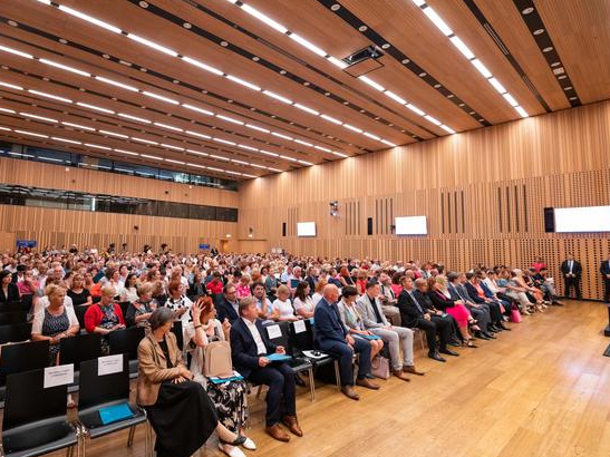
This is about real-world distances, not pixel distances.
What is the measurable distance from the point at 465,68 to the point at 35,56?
447 inches

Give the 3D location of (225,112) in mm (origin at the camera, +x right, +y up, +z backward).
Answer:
(-2957, 4290, -12270)

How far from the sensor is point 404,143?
16179 millimetres

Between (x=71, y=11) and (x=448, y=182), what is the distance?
13.9 meters

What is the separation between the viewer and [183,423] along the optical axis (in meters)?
2.53

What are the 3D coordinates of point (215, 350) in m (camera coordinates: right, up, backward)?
(-0.84, -1.14, -3.05)

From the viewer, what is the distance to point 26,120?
12.8 metres

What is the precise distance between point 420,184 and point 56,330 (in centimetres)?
1489

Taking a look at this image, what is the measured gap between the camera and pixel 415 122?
1351 cm

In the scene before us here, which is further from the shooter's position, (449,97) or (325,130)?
(325,130)

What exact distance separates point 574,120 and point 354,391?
1304cm

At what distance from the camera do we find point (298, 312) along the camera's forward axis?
5317 mm

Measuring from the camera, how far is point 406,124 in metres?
13.7

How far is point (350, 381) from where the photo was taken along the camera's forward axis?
406 centimetres

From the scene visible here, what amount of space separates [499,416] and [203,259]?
11.5 m

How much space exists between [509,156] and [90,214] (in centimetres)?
2101

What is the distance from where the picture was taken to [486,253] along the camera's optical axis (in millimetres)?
13522

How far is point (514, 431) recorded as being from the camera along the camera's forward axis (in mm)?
3292

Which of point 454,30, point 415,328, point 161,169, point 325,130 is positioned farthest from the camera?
point 161,169

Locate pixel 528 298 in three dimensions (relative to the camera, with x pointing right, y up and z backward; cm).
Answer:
(616, -195, -972)

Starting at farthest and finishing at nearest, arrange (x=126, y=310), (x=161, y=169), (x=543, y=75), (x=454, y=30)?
(x=161, y=169)
(x=543, y=75)
(x=454, y=30)
(x=126, y=310)

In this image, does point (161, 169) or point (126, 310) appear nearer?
point (126, 310)

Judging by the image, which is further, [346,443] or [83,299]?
[83,299]
